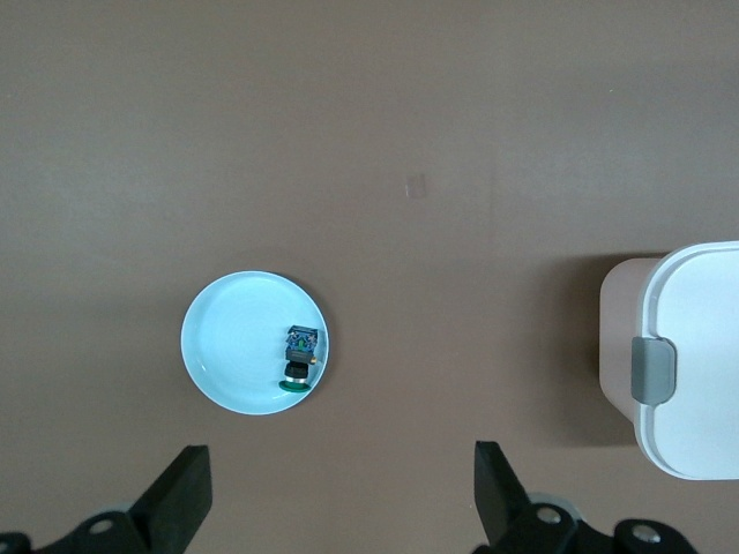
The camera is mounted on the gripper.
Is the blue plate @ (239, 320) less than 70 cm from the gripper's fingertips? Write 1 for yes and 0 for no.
1
